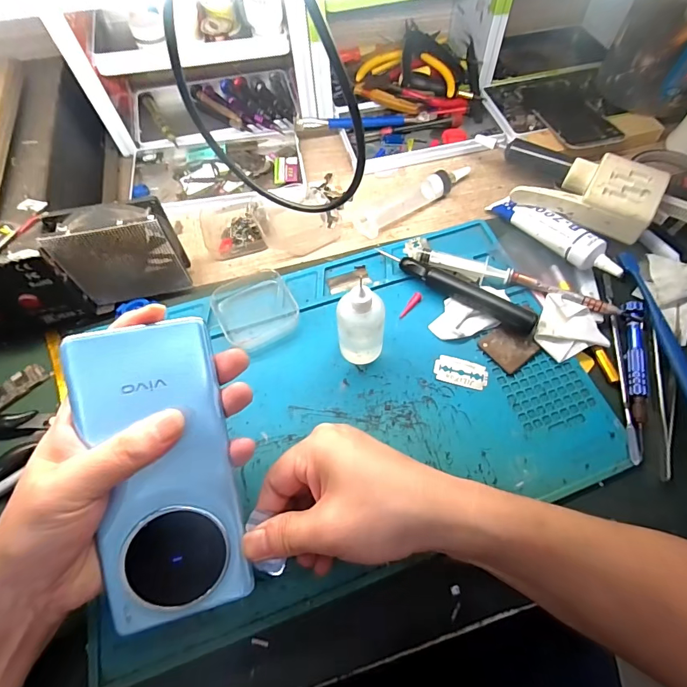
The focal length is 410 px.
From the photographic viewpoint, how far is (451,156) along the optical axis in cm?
44.9

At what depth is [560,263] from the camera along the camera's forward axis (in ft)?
1.201

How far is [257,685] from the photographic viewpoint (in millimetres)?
252

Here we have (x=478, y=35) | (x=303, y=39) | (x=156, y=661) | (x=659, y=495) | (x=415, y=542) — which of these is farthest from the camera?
(x=478, y=35)

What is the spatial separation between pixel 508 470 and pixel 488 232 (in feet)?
0.730

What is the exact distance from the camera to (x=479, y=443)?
0.992 feet

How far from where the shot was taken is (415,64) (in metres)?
0.483

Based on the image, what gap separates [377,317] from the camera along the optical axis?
0.288 meters

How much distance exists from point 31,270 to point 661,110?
63.6 centimetres

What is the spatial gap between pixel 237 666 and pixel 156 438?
0.149 metres

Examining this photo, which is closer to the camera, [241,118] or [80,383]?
[80,383]

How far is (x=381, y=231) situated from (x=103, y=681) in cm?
38.6

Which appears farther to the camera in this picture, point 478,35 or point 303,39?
point 478,35

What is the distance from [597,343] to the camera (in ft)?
1.066

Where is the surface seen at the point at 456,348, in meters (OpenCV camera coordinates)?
(0.095, 0.003, 0.338)

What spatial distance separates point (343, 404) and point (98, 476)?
165 mm

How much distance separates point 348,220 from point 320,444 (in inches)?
9.91

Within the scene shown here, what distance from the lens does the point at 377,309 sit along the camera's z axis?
28.7 cm

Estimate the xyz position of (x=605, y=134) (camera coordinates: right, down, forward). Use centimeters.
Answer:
(28.5, -22.7, 42.1)

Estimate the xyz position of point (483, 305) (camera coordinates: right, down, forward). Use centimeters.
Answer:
(11.8, -3.3, 33.7)

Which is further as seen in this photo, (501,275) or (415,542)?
(501,275)

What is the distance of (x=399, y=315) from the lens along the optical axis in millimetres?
355

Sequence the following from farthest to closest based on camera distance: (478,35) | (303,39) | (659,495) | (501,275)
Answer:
(478,35)
(303,39)
(501,275)
(659,495)
